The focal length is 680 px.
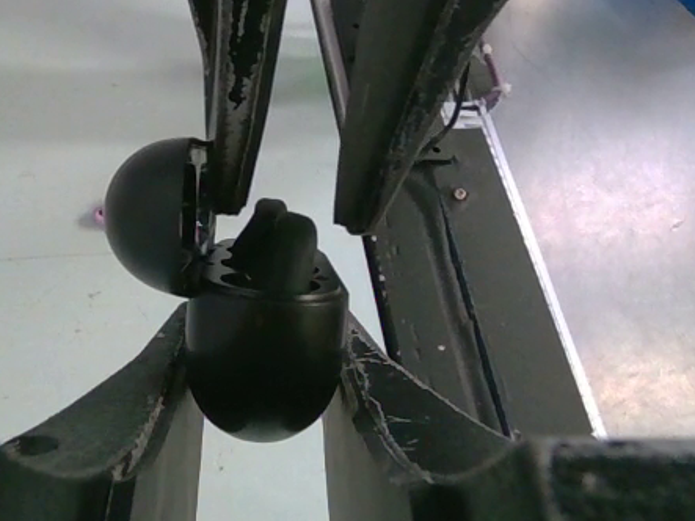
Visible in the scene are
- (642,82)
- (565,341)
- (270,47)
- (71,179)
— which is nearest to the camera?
(270,47)

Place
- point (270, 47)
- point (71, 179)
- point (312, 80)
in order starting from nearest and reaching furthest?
point (270, 47) < point (71, 179) < point (312, 80)

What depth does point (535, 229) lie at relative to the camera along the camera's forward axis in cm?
52.7

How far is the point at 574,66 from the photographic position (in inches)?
25.47

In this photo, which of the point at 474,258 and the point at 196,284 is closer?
the point at 196,284

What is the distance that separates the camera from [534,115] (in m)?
0.597

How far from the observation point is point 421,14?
9.4 cm

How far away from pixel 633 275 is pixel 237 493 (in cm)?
33.4

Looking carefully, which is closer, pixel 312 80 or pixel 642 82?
pixel 312 80

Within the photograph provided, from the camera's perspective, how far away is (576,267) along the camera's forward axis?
20.33 inches

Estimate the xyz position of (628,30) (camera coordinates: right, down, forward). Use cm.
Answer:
(27.9, -23.1, 69.9)

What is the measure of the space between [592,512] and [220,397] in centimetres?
6.9

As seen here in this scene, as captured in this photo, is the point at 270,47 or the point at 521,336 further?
the point at 521,336

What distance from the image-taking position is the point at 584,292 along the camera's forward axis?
0.507 meters

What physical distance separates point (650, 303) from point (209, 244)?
0.480m

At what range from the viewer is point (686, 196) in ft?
1.931

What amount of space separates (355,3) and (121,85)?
23.6 centimetres

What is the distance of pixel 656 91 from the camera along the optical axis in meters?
0.657

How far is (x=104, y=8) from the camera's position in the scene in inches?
21.34

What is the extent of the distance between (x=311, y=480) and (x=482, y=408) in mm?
120

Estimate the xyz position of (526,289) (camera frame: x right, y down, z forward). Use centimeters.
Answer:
(12.4, 2.0, 49.2)

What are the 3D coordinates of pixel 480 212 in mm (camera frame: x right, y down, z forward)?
(98, -36, 520)

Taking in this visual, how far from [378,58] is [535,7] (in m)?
0.642
